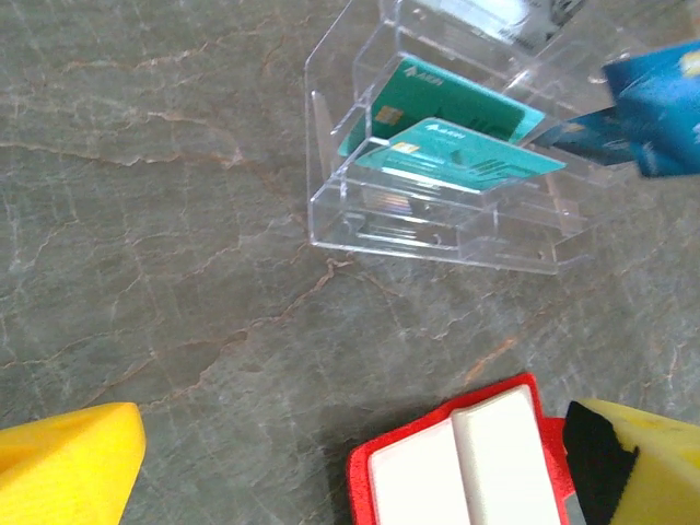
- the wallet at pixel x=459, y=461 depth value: 21.5 cm.
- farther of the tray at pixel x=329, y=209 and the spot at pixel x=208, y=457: The tray at pixel x=329, y=209.
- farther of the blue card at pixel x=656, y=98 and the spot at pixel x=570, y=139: The spot at pixel x=570, y=139.
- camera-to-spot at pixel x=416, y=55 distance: 17.7 cm.
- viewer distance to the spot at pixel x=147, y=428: 15.6 cm.
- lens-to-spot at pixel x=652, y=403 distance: 34.0 cm.
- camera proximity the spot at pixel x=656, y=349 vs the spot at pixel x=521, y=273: The spot at pixel x=521, y=273.
